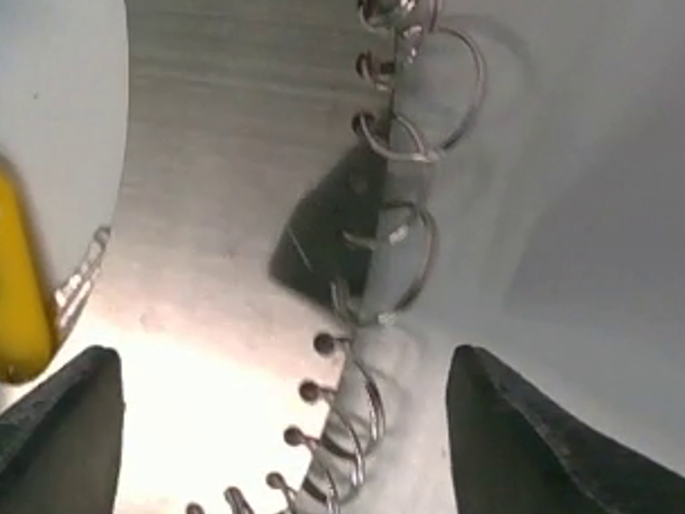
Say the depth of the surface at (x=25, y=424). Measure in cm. 10.5 centimetres
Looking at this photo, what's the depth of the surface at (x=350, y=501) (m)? 0.179 metres
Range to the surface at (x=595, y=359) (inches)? 6.1 inches
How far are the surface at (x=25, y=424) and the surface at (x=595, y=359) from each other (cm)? 9.0 centimetres
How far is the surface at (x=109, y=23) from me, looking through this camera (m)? 0.183 metres
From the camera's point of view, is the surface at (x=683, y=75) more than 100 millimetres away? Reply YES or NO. YES
